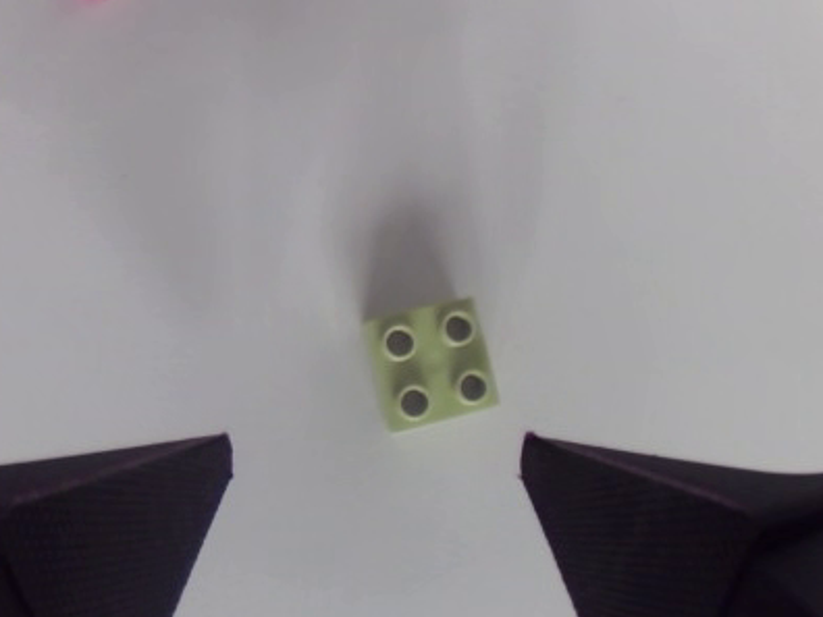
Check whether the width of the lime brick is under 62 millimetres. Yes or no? Yes.
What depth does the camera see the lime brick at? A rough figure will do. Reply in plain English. Somewhere near 127 millimetres.
